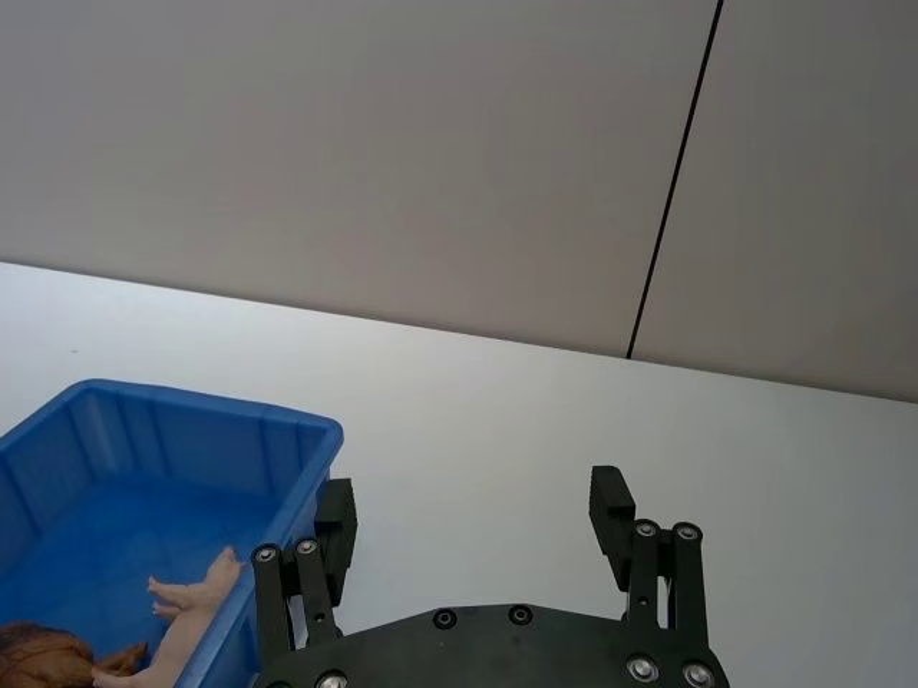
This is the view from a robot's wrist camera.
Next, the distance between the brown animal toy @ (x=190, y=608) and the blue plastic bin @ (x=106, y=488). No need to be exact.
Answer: 0.14 metres
